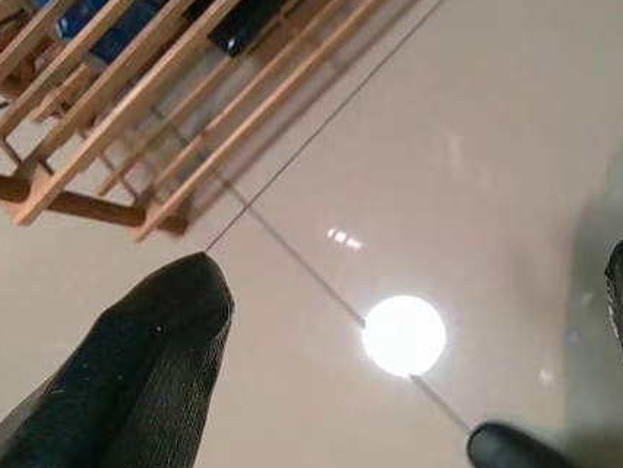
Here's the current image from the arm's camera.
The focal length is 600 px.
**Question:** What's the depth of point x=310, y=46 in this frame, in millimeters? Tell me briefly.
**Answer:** Point x=310, y=46 is at a depth of 747 mm.

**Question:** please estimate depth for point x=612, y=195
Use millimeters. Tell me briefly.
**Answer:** In camera coordinates, point x=612, y=195 has a depth of 652 mm.

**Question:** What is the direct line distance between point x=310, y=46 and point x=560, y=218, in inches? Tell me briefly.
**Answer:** Between point x=310, y=46 and point x=560, y=218, the distance is 14.6 in.

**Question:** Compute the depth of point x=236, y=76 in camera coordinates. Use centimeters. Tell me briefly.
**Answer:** The distance between the lens and point x=236, y=76 is 75.9 cm.

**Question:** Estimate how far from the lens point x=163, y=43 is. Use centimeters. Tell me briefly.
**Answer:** Point x=163, y=43 has a depth from the camera of 53.3 cm.

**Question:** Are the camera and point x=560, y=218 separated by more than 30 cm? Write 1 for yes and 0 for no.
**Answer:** 1

